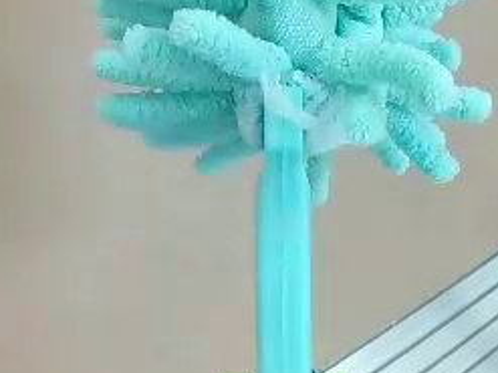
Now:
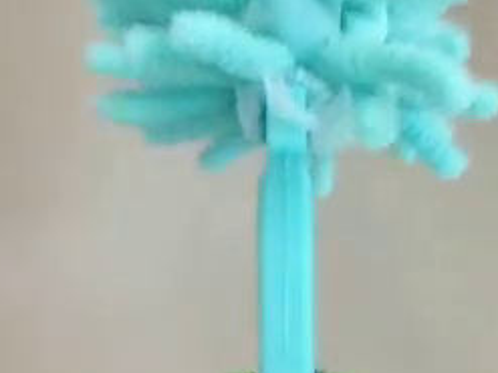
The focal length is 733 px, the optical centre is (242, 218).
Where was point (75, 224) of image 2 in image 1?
[5, 41]
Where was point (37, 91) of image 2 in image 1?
out of view
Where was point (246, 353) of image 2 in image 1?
hidden
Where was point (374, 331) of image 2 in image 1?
hidden
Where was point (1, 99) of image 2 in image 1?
out of view
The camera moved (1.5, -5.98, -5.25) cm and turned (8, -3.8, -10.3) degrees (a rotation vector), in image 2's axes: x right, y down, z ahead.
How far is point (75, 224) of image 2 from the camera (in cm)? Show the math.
In image 1: (5, 41)
Lens distortion: too large to triangulate
Estimated depth ≈ 41.3 cm
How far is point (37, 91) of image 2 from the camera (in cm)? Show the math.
In image 1: out of view, so can't triangulate
Estimated depth ≈ 40.6 cm
